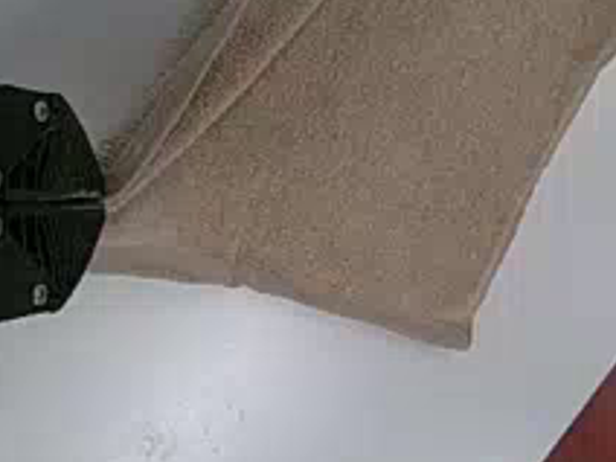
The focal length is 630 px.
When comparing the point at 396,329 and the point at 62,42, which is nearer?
the point at 62,42

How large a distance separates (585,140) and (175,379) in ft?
0.975

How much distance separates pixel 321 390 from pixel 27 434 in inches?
6.18

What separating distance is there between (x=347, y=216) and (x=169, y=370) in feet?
0.392

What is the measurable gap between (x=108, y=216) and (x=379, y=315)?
169mm

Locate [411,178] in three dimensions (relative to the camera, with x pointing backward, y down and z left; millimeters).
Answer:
(-347, -29, -57)

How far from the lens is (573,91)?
38.1cm

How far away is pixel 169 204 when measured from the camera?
286 millimetres

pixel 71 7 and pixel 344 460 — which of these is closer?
pixel 71 7

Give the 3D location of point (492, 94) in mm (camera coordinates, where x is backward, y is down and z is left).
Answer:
(-355, -78, -105)

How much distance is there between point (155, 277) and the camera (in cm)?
29.6

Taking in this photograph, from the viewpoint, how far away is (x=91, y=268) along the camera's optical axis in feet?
0.916

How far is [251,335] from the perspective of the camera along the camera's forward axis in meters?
0.335

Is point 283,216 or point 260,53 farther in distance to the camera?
point 283,216

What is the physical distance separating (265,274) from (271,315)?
2.7 cm

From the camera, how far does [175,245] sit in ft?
0.961

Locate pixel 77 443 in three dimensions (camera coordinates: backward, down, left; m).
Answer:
(-0.308, 0.101, 0.111)

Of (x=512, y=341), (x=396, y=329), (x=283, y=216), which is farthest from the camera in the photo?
(x=512, y=341)

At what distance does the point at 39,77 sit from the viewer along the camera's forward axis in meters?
0.250

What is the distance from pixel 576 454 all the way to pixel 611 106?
213.1 cm

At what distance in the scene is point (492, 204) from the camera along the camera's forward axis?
1.248ft

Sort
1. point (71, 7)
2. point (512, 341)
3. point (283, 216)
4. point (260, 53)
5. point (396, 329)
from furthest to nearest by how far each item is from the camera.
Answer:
1. point (512, 341)
2. point (396, 329)
3. point (283, 216)
4. point (260, 53)
5. point (71, 7)

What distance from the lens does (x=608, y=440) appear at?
2297 millimetres
